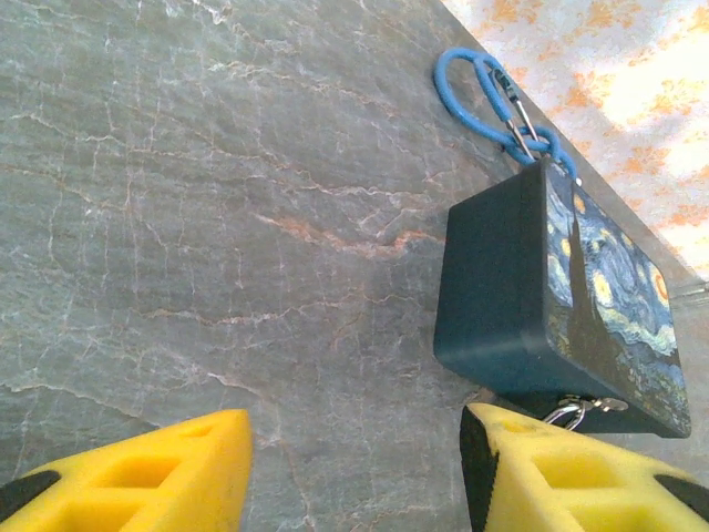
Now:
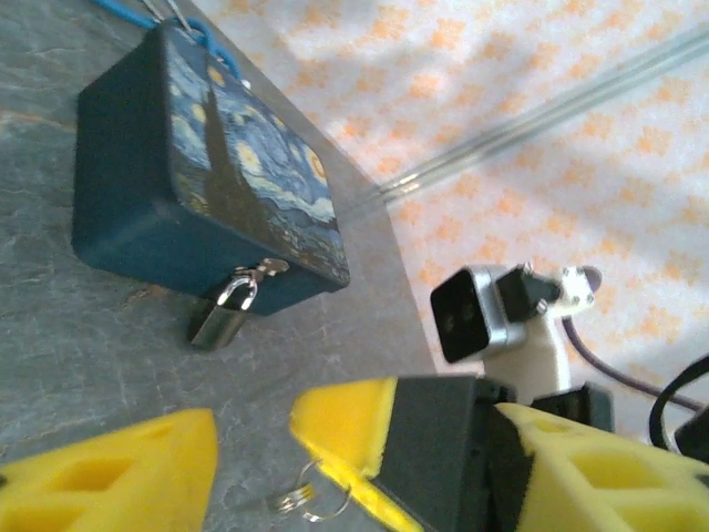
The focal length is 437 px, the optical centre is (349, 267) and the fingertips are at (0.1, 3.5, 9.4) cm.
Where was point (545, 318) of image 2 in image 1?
out of view
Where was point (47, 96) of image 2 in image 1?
[430, 215]
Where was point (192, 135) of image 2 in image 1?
[560, 272]
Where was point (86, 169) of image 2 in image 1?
[450, 279]
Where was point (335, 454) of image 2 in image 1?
out of view
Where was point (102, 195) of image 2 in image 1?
[465, 309]
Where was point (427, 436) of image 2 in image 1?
out of view
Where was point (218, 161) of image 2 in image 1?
[579, 296]
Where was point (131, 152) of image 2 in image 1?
[500, 280]
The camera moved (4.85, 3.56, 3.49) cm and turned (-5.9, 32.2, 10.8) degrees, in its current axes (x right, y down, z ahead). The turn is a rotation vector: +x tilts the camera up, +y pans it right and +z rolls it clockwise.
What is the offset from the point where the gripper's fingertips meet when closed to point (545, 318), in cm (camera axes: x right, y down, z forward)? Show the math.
Match in image 1: out of view, so can't triangulate
Depth ≈ 19.4 cm
Right of the camera = (x - centre x) · depth / focal length = (545 - 349) · 19.4 / 437 = 8.7 cm
Down from the camera = (y - centre y) · depth / focal length = (318 - 267) · 19.4 / 437 = 2.3 cm
From the fingertips = (right, down, depth) - fingertips = (8.7, 2.3, 19.4) - (0.1, 3.5, 9.4) = (8.6, -1.2, 10.0) cm
Between the fingers? no
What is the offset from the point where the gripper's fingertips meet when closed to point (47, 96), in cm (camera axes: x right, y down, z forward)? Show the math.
Match in image 1: (430, 215)
Lens distortion: small
Corrected for the turn = (430, 215) rotated by (5.9, -32.2, -10.8) degrees = (158, 172)
Shift in x = 158 - 47 = 111 px
Pixels from centre = 158 - 349 = -191 px
Depth = (focal length · move right - pixels from centre · move ahead) / shift = (437 · 4.85 - (-191) · 3.49) / 111 = (2119.45 - (-666.59)) / 111 = 2786.04 / 111 = 25.1 cm
Right of the camera ≈ -17.6 cm
Down from the camera ≈ -9.9 cm
From the fingertips = (right, down, depth) - fingertips = (-17.6, -9.9, 25.1) - (0.1, 3.5, 9.4) = (-17.7, -13.4, 15.7) cm
Between the fingers? no
